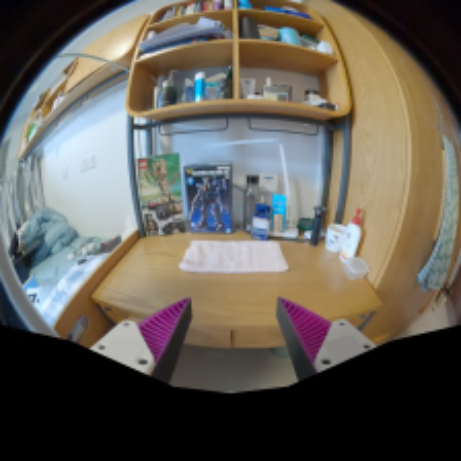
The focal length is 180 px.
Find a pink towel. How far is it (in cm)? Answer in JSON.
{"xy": [200, 256], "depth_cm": 63.6}
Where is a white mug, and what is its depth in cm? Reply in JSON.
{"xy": [334, 233], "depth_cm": 61.3}
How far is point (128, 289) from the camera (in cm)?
47.3
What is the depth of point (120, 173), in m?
0.90
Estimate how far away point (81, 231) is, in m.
1.11
